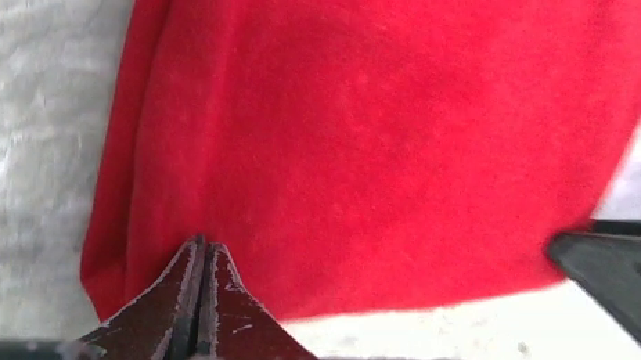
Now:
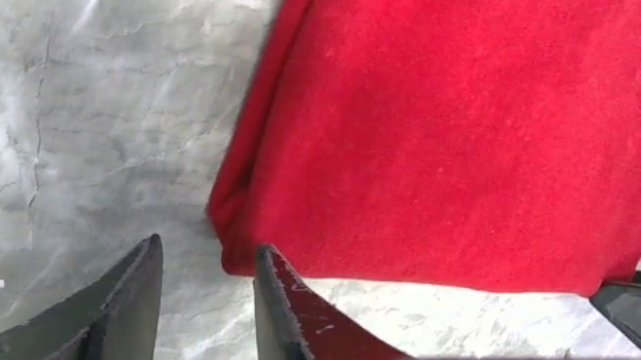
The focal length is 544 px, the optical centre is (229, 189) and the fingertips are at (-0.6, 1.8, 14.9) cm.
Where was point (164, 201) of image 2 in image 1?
[27, 280]
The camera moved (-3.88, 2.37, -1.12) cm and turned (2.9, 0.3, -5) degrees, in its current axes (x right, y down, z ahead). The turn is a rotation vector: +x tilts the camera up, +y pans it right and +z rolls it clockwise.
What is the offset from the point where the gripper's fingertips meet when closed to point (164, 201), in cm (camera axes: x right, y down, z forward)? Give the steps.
In image 1: (27, 280)
Lens distortion: small
Corrected for the turn = (27, 280) rotated by (-2.9, -0.3, 5) degrees = (13, 290)
Disparity in x = 13 - 164 = -151 px
Pixels from centre = 13 - 229 = -216 px
Depth = (focal length * move right - pixels from centre * move ahead) / disparity = (544 * (-3.88) - (-216) * (-1.12)) / (-151) = (-2110.72 - 241.92) / (-151) = -2352.64 / (-151) = 15.6 cm
Right of the camera = (x - centre x) * depth / focal length = (164 - 229) * 15.6 / 544 = -1.9 cm
Down from the camera = (y - centre y) * depth / focal length = (201 - 189) * 15.6 / 544 = 0.3 cm
Offset = (right, down, depth) - fingertips = (-1.9, 0.3, 15.6) - (-0.6, 1.8, 14.9) = (-1.3, -1.5, 0.7) cm
Between the fingers? maybe
